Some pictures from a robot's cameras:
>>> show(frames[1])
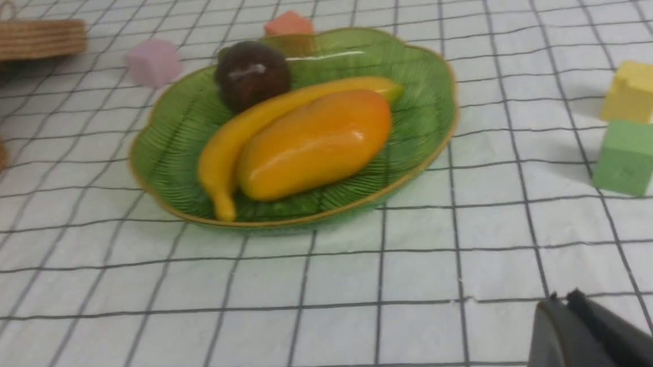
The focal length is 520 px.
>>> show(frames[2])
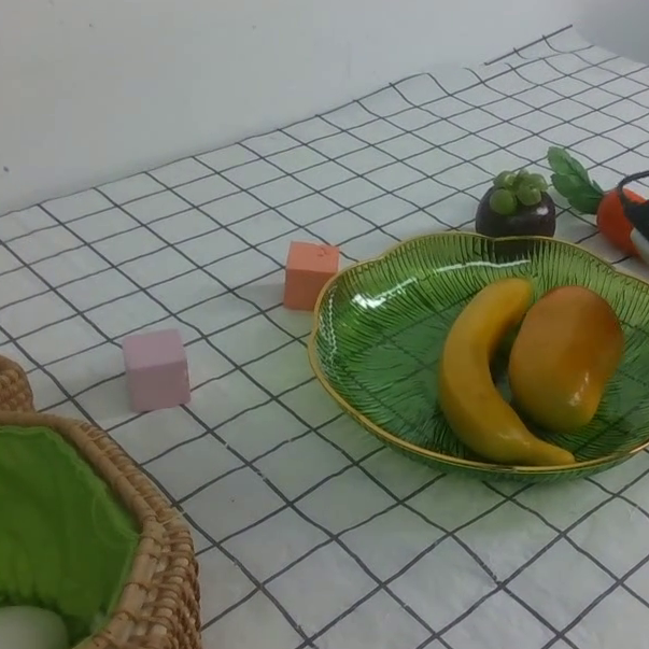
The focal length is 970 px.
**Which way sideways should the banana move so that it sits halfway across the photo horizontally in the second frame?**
left

